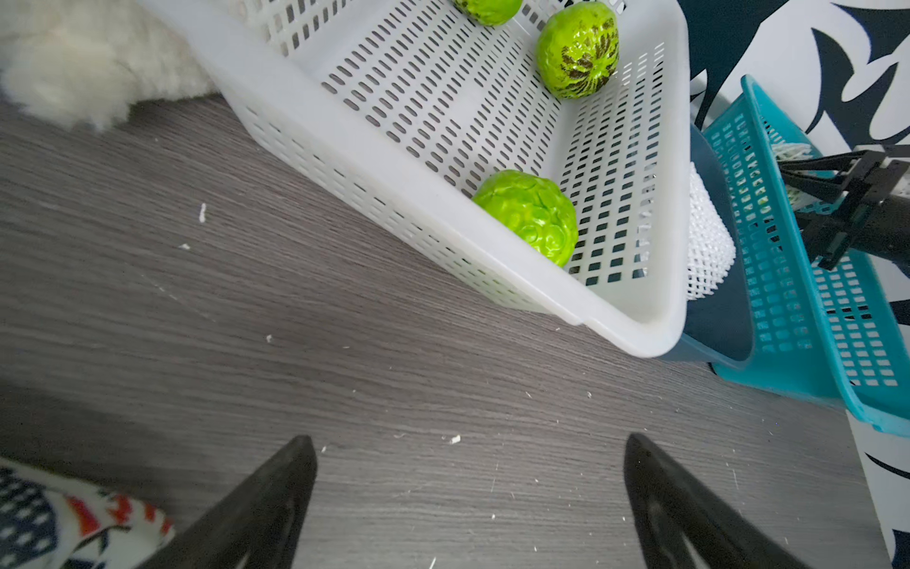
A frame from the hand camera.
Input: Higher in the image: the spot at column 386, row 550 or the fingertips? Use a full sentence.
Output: The fingertips are higher in the image.
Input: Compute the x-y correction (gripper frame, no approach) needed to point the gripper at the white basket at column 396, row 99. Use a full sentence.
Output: Lining up the fingers on the white basket means moving them 4.9 centimeters left and 9.0 centimeters up.
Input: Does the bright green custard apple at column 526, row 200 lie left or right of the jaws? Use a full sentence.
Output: With the gripper as reference, the bright green custard apple at column 526, row 200 sits to the right.
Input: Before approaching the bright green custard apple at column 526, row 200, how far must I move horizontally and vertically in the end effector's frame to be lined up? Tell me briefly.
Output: Move the gripper 3.6 centimeters right and 4.2 centimeters up.
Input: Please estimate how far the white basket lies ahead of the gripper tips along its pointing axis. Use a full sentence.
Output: Depth-wise, along the approach, the white basket lies in front of the fingers by 20.2 centimeters.
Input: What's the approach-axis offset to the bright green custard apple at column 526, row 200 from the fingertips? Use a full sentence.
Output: Moving straight along its axis, the tool tip reaches the level of the bright green custard apple at column 526, row 200 after 11.3 centimeters.
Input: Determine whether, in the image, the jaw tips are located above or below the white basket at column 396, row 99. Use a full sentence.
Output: The jaw tips appear below the white basket at column 396, row 99 in the image.
